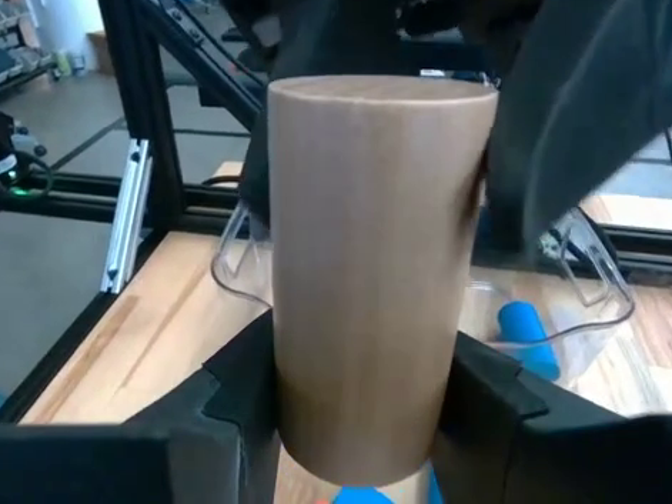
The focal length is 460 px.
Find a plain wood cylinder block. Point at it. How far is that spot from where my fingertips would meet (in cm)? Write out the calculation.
Where the fingertips would meet: at (349, 327), depth ≈ 10.9 cm
Plain wood cylinder block: at (375, 261), depth ≈ 6.3 cm
Ahead = object depth - fingertip depth = 6.3 - 10.9 = -4.6 cm
Right of the fingertips ≈ -0.1 cm
Down from the fingertips ≈ -1.7 cm
Distance = √(ahead² + right² + down²) = √((-4.6)² + (-0.1)² + (-1.7)²) = 4.9 cm
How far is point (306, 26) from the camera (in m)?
0.103
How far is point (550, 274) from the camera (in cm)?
44.7
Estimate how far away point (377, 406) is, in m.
0.073
